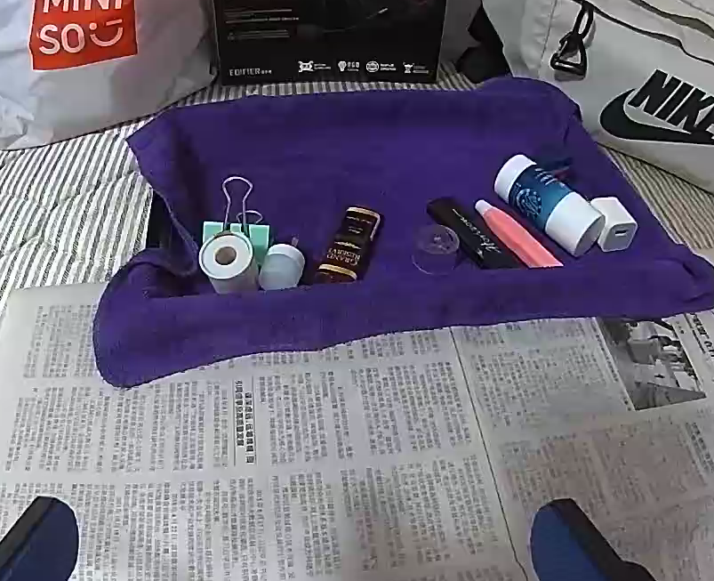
depth at the surface at (349, 107): 41.4 centimetres
camera range gap the surface at (276, 177) over the surface at (426, 311): 9.4 centimetres
camera range to the surface at (146, 24): 36.4 centimetres
the surface at (301, 254) distance from viewpoint: 30.9 centimetres
spatial distance the surface at (349, 107) to the surface at (164, 525): 32.7 centimetres
true distance the surface at (276, 177) to the surface at (146, 24): 16.3 centimetres
3D dist the surface at (308, 262) to the surface at (426, 311): 8.1 centimetres
camera depth of the surface at (308, 262): 32.9 centimetres
